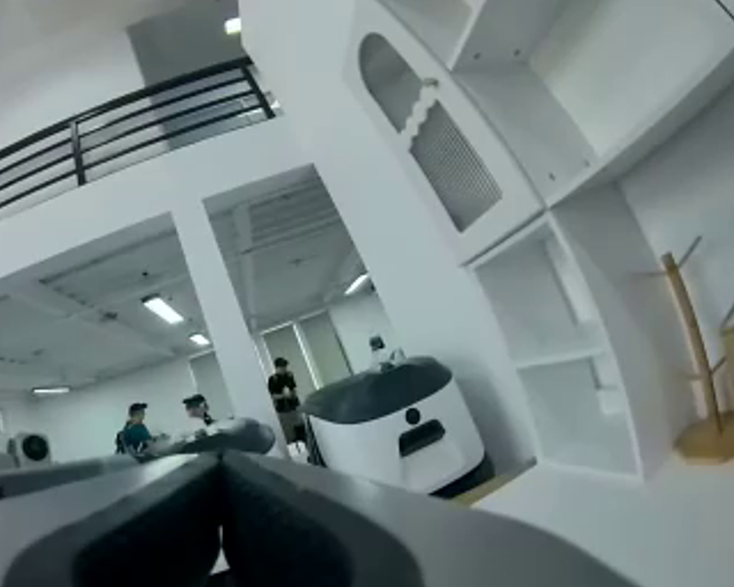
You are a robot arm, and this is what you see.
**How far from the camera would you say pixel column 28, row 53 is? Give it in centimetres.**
195.7 centimetres

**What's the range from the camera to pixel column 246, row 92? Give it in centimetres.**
244.6 centimetres

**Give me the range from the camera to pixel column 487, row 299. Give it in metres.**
0.851 metres

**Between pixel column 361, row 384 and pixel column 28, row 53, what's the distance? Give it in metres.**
4.448 metres

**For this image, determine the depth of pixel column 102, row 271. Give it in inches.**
98.2 inches

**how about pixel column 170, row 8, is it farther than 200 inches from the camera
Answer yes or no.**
no

